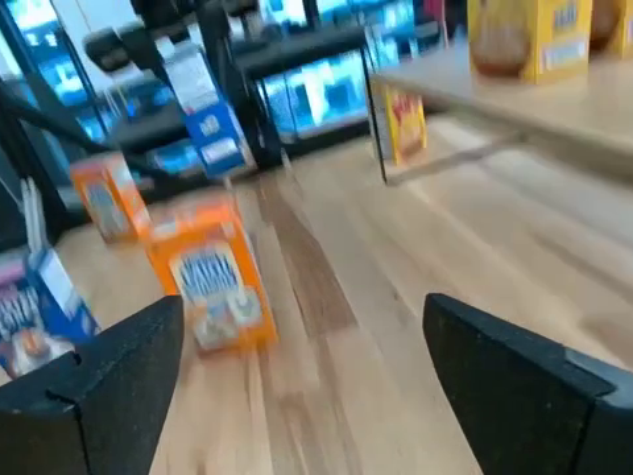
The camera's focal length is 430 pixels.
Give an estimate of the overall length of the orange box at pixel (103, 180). 5.1 in
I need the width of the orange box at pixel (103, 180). 3.2 in
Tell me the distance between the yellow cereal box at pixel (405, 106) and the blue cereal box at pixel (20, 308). 20.6 in
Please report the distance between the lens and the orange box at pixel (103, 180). 23.6 in
